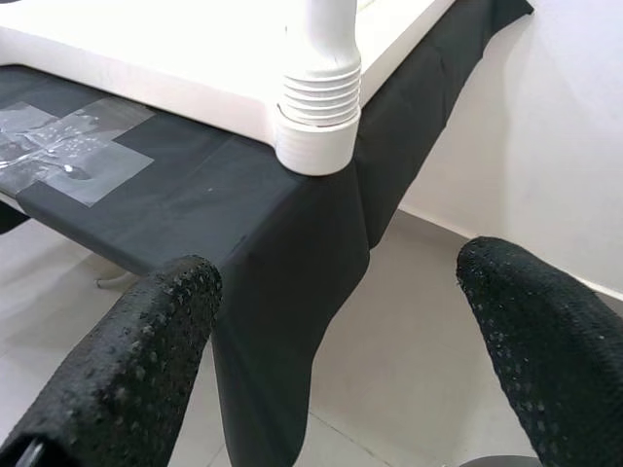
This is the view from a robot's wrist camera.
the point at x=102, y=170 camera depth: 27 centimeters
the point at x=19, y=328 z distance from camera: 95 centimeters
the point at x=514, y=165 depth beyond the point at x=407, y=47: 60 centimeters
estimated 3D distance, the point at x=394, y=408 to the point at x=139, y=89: 80 centimeters
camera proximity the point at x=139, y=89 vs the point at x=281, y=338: the point at x=281, y=338
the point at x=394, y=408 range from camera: 86 centimeters
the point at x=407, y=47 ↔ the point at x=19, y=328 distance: 106 centimeters
